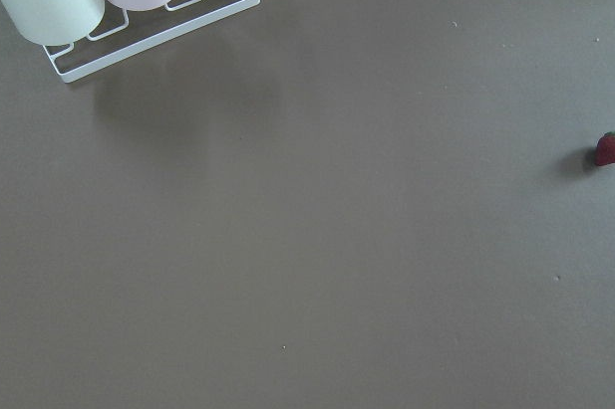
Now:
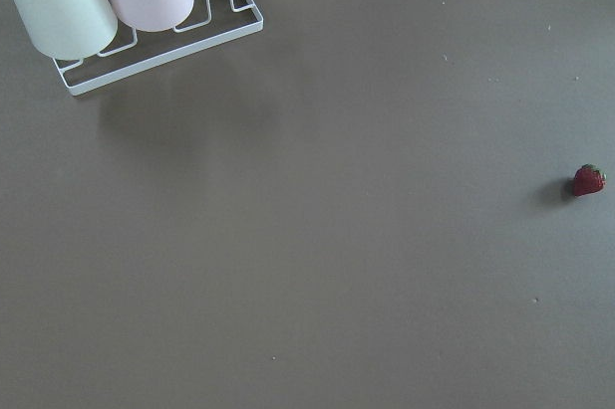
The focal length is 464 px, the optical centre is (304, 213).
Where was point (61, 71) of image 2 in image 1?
[52, 57]
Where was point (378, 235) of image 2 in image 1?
[389, 216]
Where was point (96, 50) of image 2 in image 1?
[84, 33]
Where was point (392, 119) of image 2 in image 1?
[400, 93]
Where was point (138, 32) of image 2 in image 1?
[128, 12]
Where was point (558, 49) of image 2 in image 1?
[576, 9]
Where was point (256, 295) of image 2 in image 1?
[264, 283]
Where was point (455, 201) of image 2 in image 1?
[469, 177]
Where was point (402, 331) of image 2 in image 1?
[417, 315]
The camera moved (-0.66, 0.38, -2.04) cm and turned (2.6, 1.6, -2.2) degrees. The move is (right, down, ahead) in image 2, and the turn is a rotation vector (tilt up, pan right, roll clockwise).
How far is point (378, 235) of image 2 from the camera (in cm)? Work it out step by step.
In image 1: (389, 216)
Lens distortion: small
With the camera's turn undone = (389, 216) rotated by (-2.6, -1.6, 2.2) degrees = (375, 240)
Disparity in y = 240 - 235 = 5 px, too small to triangulate
Estimated depth ≈ 48.6 cm
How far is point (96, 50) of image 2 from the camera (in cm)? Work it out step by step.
In image 1: (84, 33)
Lens distortion: small
With the camera's turn undone = (84, 33) rotated by (-2.6, -1.6, 2.2) degrees = (78, 46)
Disparity in x = 78 - 96 = -18 px
Pixels from centre = 78 - 304 = -226 px
Depth = (focal length · move right - pixels from centre · move ahead) / disparity = (464 · (-0.66) - (-226) · (-2.04)) / (-18) = (-306.24 - 461.04) / (-18) = -767.28 / (-18) = 42.6 cm
